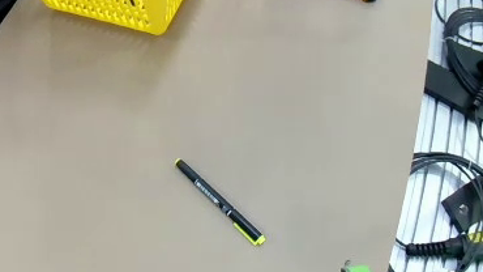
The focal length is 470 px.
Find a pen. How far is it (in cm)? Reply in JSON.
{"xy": [208, 190], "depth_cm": 51.9}
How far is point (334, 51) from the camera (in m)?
0.592
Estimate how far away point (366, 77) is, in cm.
57.3
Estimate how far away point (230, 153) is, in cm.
54.3
